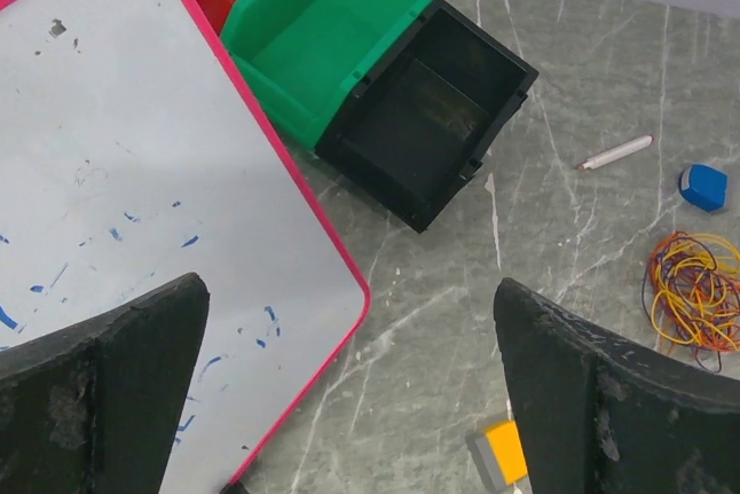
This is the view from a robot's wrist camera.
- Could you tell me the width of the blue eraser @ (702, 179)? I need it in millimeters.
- Around 52 millimeters.
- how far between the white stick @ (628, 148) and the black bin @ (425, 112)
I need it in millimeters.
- Around 234 millimeters.
